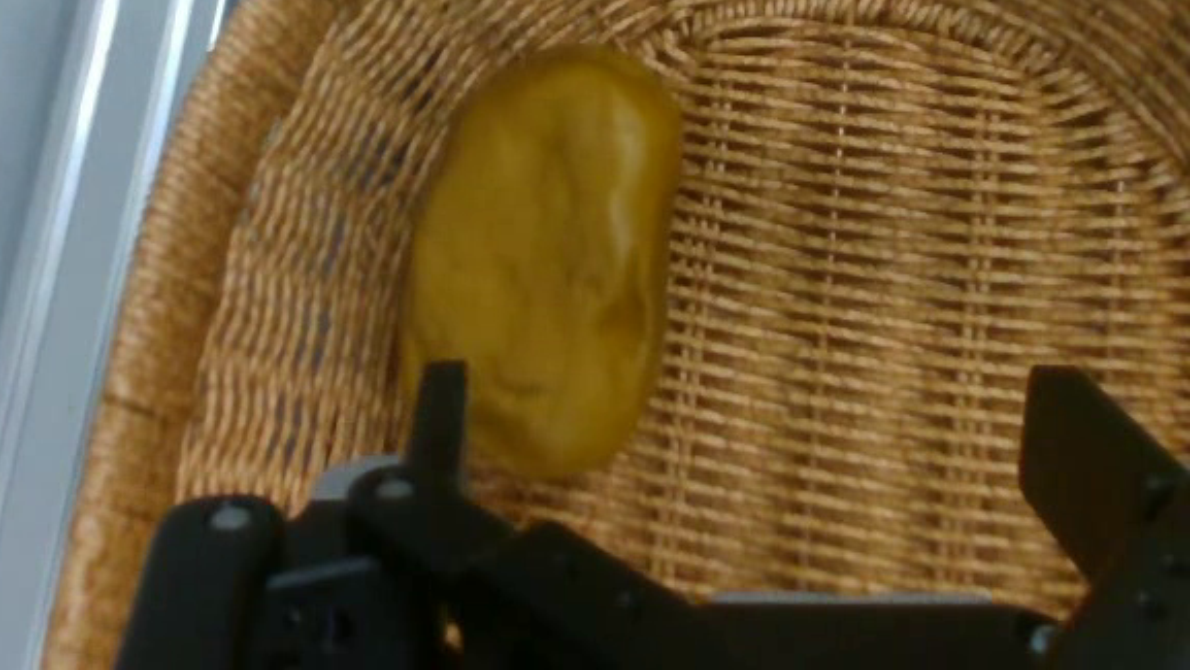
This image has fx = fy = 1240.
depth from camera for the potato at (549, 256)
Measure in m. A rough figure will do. 0.25 meters
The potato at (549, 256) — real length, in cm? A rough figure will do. 9 centimeters
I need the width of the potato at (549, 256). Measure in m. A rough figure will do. 0.05 meters
